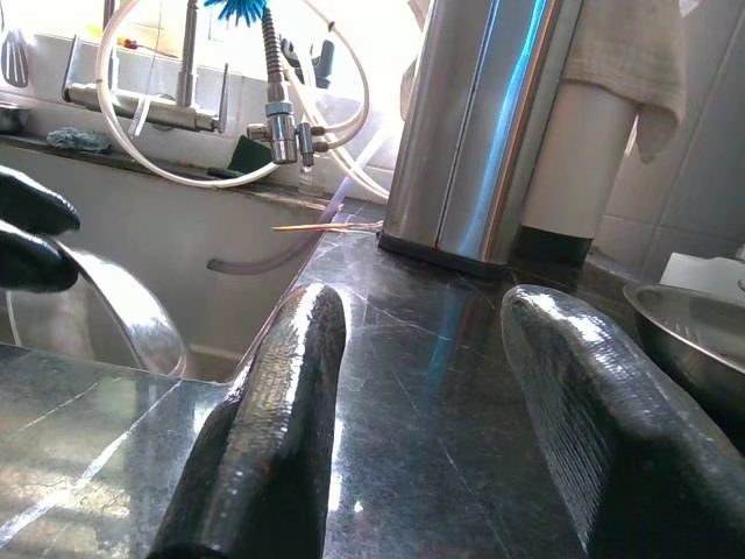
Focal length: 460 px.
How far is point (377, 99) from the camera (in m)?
0.596
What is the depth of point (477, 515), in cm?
12.7
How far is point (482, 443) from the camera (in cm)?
16.0
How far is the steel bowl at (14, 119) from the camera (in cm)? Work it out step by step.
Physical size ≈ 3.6 cm
Edges: (14, 104), (14, 133)
Size in the image = 133 - 104 = 29 px
Distance = focal length · physical size / size in the image = 460 · 3.6 / 29 = 57.1 cm
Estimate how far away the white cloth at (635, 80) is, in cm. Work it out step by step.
Physical size ≈ 9.5 cm
Edges: (576, 80), (685, 80)
Size in the image = 685 - 576 = 109 px
Distance = focal length · physical size / size in the image = 460 · 9.5 / 109 = 40.1 cm
